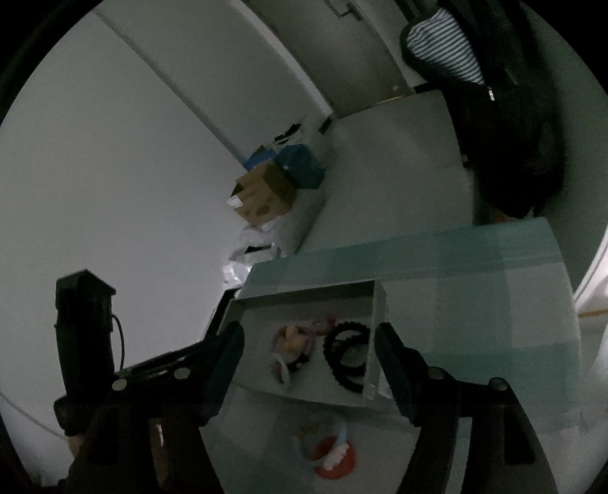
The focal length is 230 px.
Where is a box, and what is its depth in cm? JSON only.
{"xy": [262, 194], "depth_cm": 101.6}
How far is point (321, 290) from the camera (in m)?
0.200
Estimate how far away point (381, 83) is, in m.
1.606
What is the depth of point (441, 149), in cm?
92.7
